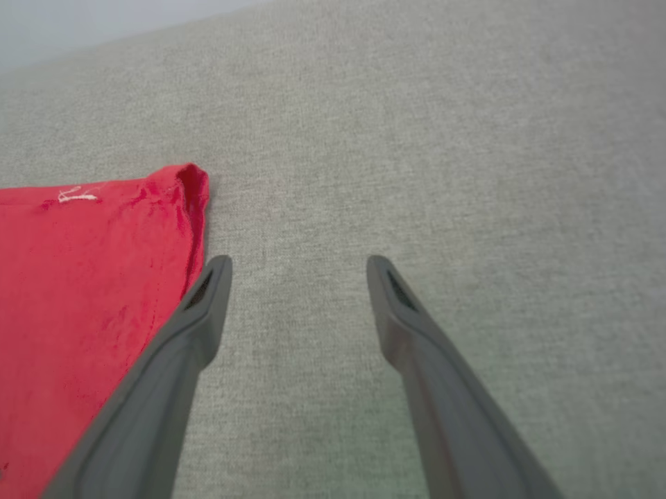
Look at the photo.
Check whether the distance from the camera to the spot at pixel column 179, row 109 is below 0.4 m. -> yes
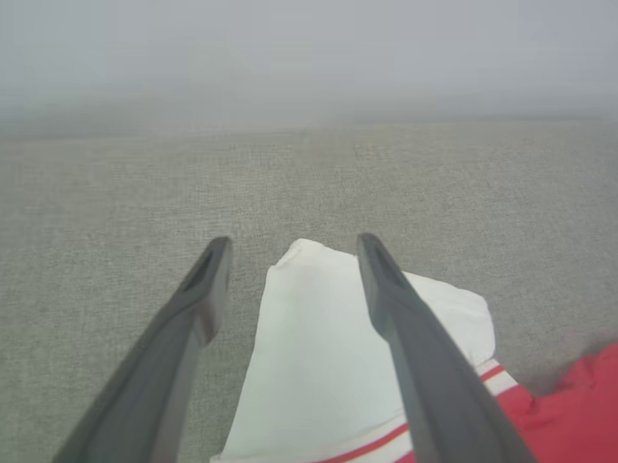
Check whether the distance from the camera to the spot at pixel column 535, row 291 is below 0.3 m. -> yes
